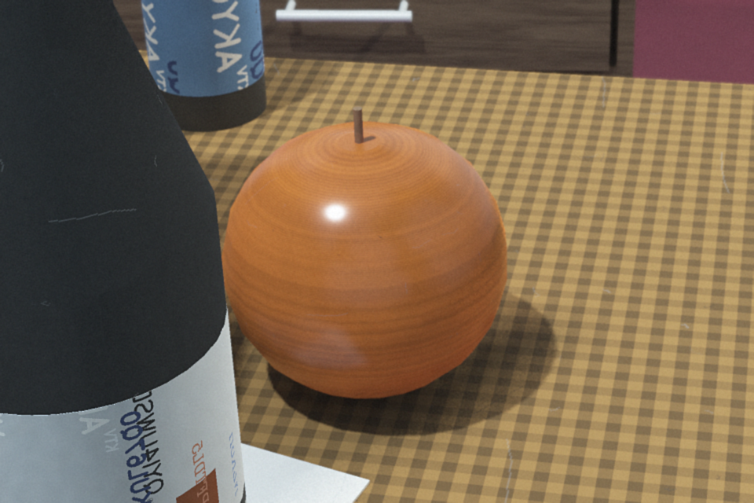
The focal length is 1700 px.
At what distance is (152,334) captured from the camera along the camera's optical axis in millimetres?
297

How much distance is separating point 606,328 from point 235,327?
11.5 cm

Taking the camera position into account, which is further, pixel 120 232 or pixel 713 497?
pixel 713 497

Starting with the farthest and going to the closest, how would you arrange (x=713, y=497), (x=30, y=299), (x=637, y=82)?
(x=637, y=82)
(x=713, y=497)
(x=30, y=299)

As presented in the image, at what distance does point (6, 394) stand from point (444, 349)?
190 mm

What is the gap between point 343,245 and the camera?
1.475ft

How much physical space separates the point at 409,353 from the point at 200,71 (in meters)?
0.21

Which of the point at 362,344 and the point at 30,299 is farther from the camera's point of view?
the point at 362,344

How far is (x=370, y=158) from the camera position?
463 millimetres

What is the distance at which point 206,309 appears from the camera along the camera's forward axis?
0.31 m

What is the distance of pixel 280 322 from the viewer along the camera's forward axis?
0.46m

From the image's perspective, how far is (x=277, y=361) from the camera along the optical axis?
1.551ft

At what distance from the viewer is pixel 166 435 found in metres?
0.31

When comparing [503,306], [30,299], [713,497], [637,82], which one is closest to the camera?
[30,299]

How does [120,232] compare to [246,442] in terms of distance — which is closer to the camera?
[120,232]

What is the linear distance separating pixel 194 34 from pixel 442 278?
0.21 metres

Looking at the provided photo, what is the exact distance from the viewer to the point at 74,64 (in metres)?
0.28

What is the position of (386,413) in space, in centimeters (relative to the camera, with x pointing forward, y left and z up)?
(48.9, -0.3, -4.6)

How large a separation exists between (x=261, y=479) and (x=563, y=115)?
240mm

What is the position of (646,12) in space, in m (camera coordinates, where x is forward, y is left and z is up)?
(2.699, -0.427, 0.380)

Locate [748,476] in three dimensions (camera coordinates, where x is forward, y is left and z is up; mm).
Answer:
(457, -100, -61)

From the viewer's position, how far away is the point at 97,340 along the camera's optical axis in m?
0.29

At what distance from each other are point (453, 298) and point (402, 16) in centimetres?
123.6
